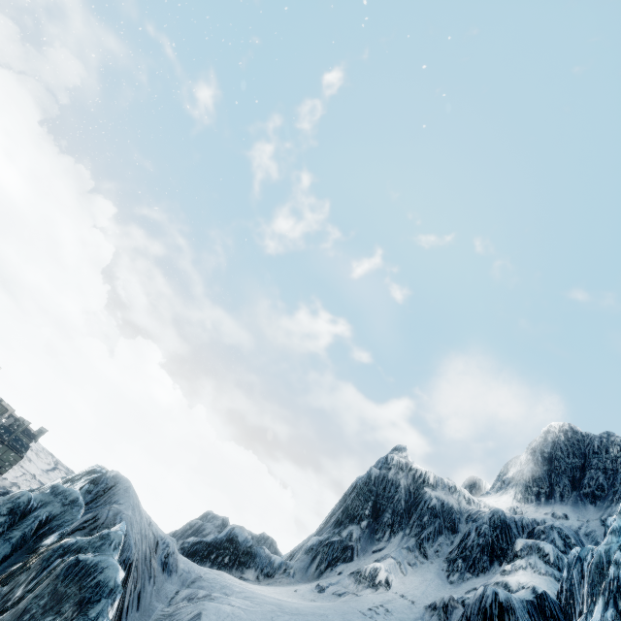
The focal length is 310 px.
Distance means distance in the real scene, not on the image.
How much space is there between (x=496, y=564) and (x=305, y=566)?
9690 millimetres

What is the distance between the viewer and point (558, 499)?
21500 mm

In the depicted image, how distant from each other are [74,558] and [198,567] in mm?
8239

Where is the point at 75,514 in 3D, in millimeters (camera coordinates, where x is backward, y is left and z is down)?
(-6832, 5177, 4494)

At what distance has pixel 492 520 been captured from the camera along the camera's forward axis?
1727 centimetres

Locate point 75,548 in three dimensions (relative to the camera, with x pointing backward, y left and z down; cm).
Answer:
(-529, 401, 405)

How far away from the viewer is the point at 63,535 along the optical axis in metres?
6.11

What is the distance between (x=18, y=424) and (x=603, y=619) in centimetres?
4351

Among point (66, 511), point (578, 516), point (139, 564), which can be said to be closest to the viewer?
point (66, 511)

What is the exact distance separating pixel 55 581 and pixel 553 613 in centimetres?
1435

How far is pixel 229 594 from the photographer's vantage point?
33.0 ft

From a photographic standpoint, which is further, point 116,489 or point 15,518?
point 116,489

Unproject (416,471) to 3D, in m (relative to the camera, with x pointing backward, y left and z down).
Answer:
(-23.80, -8.14, 12.31)

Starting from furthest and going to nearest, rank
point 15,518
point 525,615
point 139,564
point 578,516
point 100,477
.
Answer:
point 578,516 > point 525,615 > point 100,477 > point 139,564 > point 15,518

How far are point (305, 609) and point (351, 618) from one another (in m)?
1.67

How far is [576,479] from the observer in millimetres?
22734

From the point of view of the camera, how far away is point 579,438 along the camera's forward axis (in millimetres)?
26406

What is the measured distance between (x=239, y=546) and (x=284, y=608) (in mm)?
7461

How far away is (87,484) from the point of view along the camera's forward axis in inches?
308

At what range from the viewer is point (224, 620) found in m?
7.16

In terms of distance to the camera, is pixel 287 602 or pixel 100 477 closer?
pixel 100 477

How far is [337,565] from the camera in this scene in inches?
645
